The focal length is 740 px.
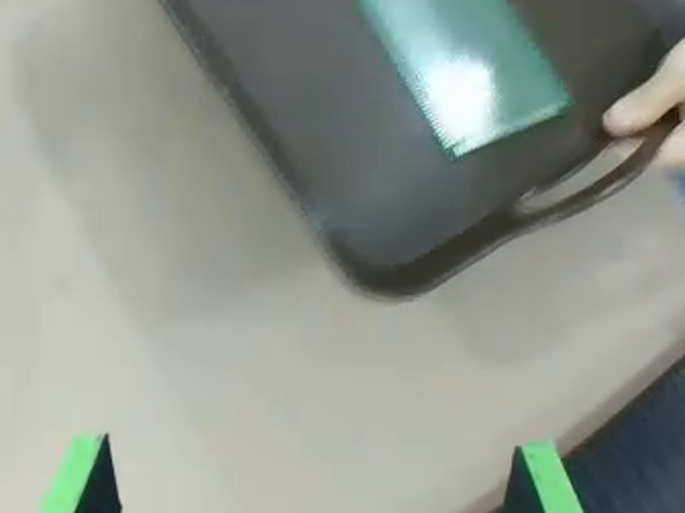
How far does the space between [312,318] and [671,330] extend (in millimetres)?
256

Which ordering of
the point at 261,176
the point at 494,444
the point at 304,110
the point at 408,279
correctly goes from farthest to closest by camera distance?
1. the point at 261,176
2. the point at 494,444
3. the point at 304,110
4. the point at 408,279

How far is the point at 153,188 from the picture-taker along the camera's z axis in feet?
1.62

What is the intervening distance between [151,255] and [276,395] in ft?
0.42

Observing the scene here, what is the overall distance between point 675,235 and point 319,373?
28.1 centimetres

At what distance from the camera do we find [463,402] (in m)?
0.47

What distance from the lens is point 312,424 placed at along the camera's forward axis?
456mm

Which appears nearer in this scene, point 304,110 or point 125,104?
point 304,110

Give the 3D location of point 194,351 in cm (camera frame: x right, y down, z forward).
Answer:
(-9.6, 6.2, 46.6)

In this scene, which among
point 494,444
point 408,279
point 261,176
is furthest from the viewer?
point 261,176

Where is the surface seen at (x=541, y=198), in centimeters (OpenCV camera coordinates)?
(10.7, -3.1, 38.2)

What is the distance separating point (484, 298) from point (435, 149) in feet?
0.45

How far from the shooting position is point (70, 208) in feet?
1.60

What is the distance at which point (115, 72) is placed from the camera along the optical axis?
1.692 feet

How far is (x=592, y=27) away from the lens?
1.365ft

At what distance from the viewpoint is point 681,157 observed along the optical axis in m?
0.37

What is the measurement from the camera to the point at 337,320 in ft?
1.56

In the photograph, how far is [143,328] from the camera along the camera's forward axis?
468 millimetres

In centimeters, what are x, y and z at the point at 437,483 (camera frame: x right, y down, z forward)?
(6.2, 14.5, 45.0)

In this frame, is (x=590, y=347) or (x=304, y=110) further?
(x=590, y=347)

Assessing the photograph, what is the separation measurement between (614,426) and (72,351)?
0.36 metres

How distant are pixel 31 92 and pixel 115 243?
14.3cm

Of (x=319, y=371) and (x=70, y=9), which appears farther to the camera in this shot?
(x=70, y=9)
